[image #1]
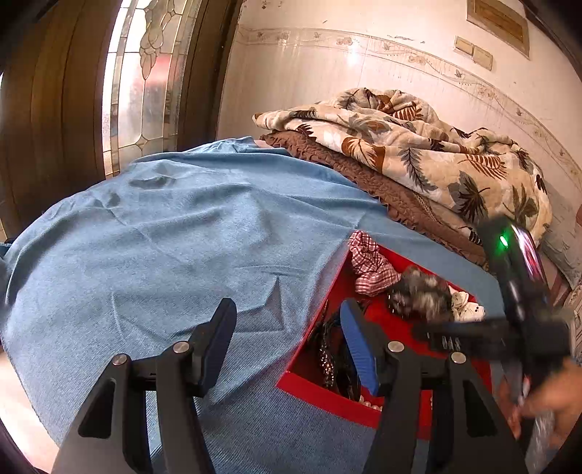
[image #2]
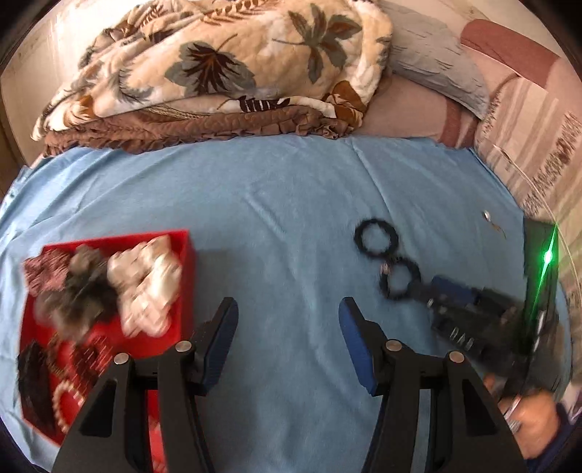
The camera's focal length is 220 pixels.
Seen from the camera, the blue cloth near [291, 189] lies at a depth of 28.6 centimeters.
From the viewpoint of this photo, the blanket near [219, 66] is 24.5 centimeters away.
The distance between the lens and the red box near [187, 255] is 18.9 centimeters.
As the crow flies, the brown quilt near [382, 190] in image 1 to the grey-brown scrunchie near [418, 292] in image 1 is 37.4 centimeters.
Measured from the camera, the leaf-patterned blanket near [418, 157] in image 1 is 45.3 centimeters away.
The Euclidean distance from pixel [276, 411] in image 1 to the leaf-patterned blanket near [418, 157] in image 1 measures 57.0 centimeters.
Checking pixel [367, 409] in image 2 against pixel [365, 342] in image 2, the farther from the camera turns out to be pixel [367, 409] in image 2.
